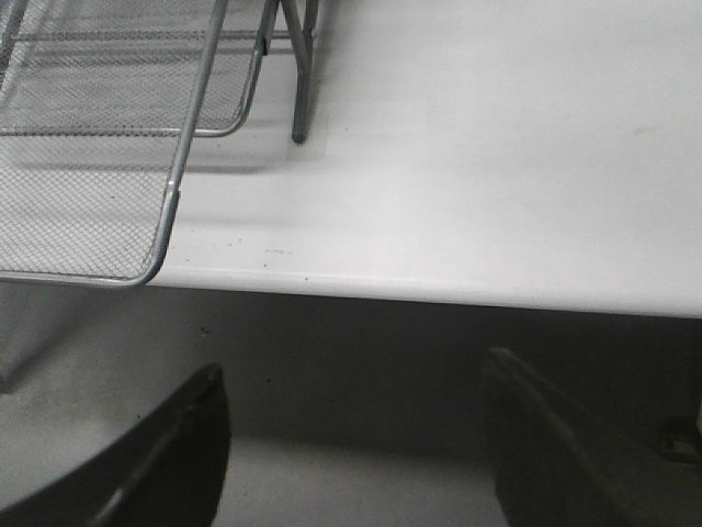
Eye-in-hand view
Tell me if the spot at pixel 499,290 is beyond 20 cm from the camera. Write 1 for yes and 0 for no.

1

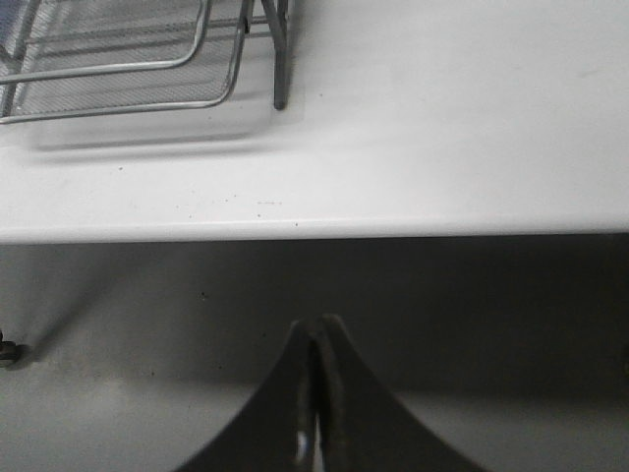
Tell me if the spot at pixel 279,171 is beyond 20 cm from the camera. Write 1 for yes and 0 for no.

1

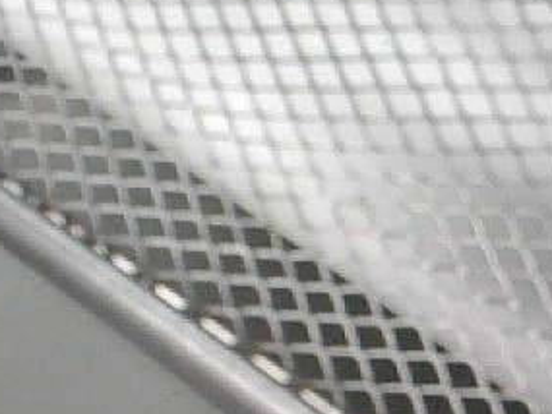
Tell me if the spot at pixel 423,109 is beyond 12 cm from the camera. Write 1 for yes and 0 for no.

1

